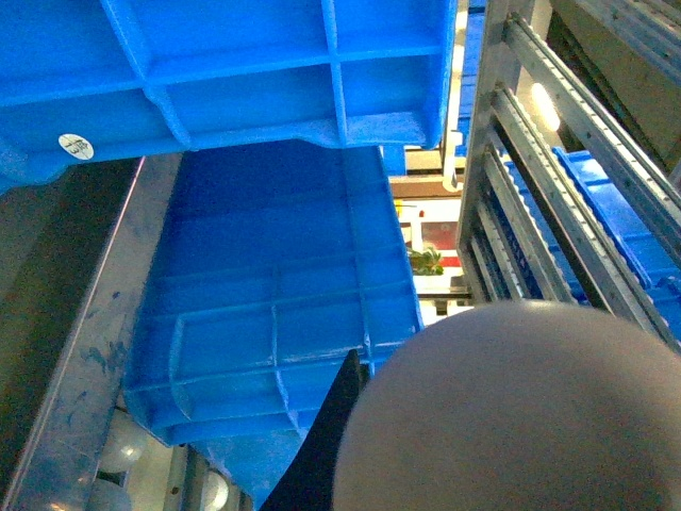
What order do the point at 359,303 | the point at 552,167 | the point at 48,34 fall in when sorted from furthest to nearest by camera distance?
1. the point at 552,167
2. the point at 359,303
3. the point at 48,34

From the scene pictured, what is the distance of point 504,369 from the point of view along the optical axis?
0.224ft

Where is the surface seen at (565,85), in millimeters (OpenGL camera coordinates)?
(345, 290, -685)

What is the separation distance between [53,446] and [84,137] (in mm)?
113

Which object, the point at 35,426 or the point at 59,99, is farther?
the point at 35,426

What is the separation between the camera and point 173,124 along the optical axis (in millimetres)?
126

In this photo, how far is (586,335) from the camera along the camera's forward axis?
0.07m

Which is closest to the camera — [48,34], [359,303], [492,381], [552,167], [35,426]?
[492,381]

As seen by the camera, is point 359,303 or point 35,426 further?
point 359,303

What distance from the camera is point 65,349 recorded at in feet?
0.56

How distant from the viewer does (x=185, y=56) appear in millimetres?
119

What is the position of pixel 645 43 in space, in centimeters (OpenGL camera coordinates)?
(34.2, 26.0, -49.6)

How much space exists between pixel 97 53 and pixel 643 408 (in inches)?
5.84

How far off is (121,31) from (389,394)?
10.4 centimetres

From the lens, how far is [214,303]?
9.69 inches

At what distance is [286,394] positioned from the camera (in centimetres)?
24.7

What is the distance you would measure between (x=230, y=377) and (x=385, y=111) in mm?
166

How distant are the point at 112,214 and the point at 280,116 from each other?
0.13 m

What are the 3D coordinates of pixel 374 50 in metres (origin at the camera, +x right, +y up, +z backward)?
(0.006, 0.057, -0.113)

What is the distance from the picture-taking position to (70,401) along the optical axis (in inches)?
6.61

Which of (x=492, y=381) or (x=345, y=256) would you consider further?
(x=345, y=256)

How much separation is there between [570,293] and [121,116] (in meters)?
0.86

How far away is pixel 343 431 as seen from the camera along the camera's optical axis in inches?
3.24
